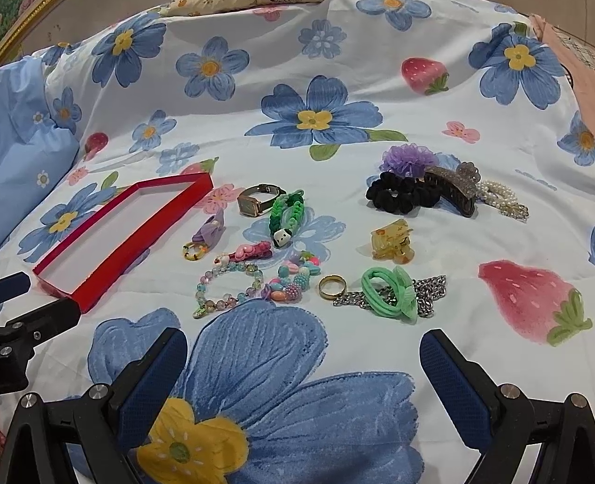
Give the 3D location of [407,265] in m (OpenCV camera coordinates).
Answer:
(0.099, 0.021, 0.247)

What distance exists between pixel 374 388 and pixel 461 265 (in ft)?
0.475

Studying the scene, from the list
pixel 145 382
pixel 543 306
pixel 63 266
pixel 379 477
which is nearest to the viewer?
pixel 145 382

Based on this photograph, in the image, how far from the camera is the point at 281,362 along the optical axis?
6.94 inches

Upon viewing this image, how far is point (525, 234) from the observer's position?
0.815ft

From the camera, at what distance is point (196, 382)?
0.170 metres

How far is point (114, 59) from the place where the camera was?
560mm

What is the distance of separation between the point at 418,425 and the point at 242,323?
5.64 inches

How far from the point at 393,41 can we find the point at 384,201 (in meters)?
0.490

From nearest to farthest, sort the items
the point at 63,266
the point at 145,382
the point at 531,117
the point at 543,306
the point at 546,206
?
the point at 145,382 → the point at 543,306 → the point at 546,206 → the point at 63,266 → the point at 531,117

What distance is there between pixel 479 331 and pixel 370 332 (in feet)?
0.269

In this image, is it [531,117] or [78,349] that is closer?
[78,349]

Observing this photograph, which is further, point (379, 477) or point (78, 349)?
point (78, 349)

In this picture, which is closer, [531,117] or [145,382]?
[145,382]

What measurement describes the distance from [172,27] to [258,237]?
2.086 ft

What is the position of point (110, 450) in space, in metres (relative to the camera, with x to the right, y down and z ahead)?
(-0.042, 0.046, 0.042)

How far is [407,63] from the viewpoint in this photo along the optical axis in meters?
0.543

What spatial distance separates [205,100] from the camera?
624 millimetres

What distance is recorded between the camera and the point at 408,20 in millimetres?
496

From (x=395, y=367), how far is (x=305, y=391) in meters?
0.060

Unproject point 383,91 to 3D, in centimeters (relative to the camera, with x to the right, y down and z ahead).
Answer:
(19.4, -34.3, 57.2)

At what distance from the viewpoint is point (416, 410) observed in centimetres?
13.7

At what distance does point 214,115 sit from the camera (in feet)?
2.100
